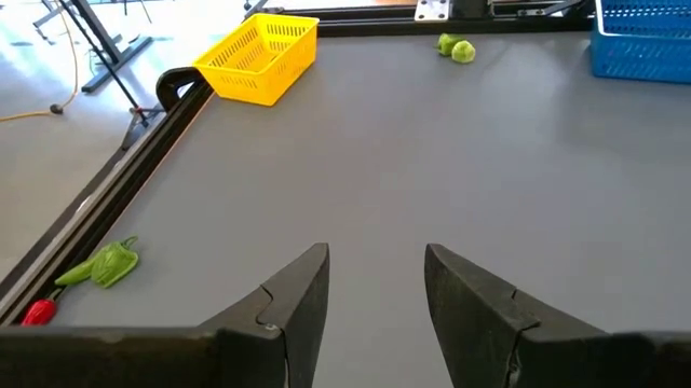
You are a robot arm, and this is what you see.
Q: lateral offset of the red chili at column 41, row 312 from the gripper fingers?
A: Close to 10 inches left.
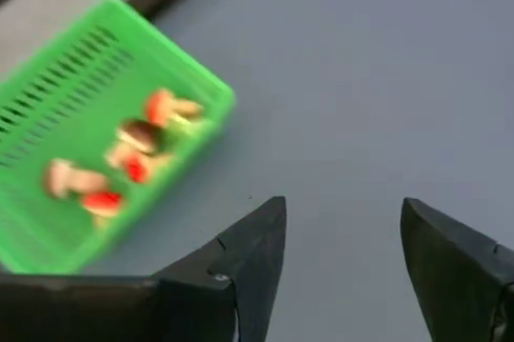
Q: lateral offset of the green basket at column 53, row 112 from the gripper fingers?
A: Close to 7 inches left.
